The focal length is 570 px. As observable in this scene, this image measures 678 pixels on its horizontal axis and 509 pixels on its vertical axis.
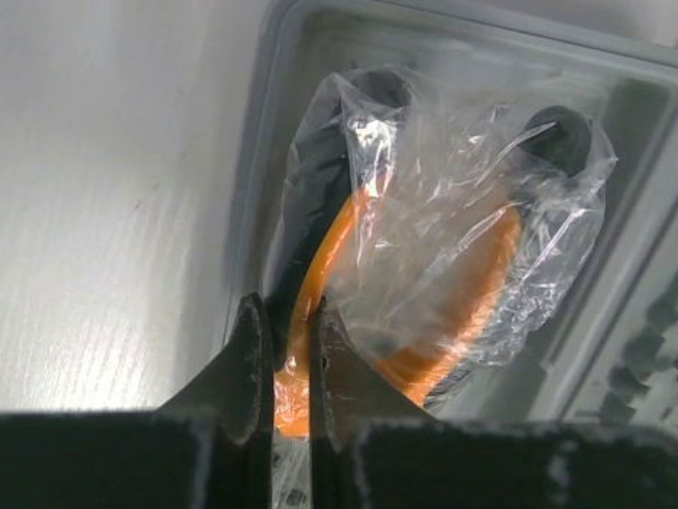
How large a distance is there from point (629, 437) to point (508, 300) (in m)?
0.115

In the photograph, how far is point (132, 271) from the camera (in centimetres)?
17.5

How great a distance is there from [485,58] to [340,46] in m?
0.043

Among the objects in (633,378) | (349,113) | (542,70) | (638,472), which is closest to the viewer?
(638,472)

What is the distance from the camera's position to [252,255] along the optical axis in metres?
0.182

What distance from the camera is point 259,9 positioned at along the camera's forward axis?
144 millimetres

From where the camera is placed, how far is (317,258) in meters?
0.132

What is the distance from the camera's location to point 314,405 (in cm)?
8.5

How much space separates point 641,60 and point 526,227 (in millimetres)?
63

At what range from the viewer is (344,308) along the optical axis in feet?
0.455

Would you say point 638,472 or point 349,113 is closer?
point 638,472

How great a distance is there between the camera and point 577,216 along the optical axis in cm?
14.2

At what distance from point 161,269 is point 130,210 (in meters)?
0.022

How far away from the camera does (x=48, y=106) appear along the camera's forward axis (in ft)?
0.479

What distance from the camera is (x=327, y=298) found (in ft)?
0.446

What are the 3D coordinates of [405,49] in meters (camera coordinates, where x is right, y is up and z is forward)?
(0.018, 0.057, 0.158)

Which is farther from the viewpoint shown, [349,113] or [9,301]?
[9,301]

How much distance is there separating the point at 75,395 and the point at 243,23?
0.450ft

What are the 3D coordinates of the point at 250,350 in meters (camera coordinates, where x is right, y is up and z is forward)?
(-0.017, -0.018, 0.108)

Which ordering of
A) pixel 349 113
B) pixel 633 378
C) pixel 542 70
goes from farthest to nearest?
pixel 633 378 → pixel 542 70 → pixel 349 113

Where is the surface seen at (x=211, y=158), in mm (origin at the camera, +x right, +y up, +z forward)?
(-37, 28, 162)

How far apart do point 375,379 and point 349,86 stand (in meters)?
0.068

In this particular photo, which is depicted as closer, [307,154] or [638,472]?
[638,472]
